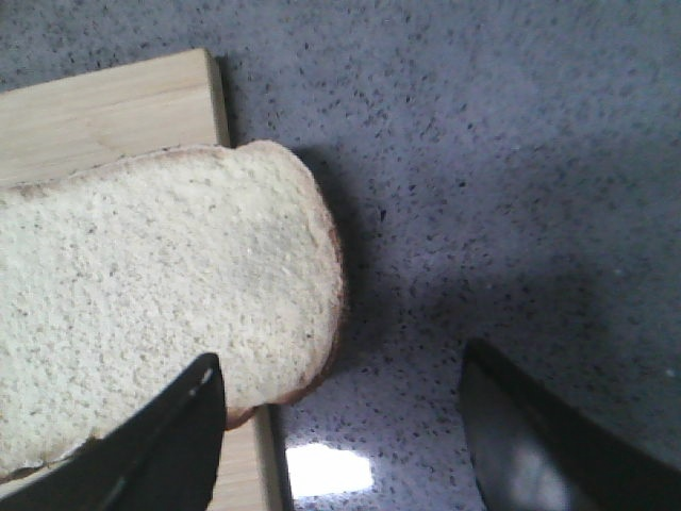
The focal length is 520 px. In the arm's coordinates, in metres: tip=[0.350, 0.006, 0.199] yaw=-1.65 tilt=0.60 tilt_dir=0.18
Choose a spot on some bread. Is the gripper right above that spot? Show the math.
Bread: at (143, 263)
Going straight down, the gripper lands at: (392, 374)
Gap right in the image ~ -0.090 m
Gap up in the image ~ 0.043 m
Image right, in the arm's axes = (cos(yaw), sin(yaw)) = (cos(-1.65), sin(-1.65)) = (-0.079, -0.997)
Image up, in the arm's axes = (-sin(yaw), cos(yaw)) = (0.997, -0.079)
Move = gap right * image right + gap up * image up = -0.090 * (-0.079, -0.997) + 0.043 * (0.997, -0.079) = (0.050, 0.086) m
Target = tip + move = (0.350, 0.006) + (0.050, 0.086) = (0.400, 0.092) m
Distance to move = sqrt(0.050**2 + 0.086**2) = 0.099 m
Lined up (within 0.02 m)? 0.099 >= 0.02, so no
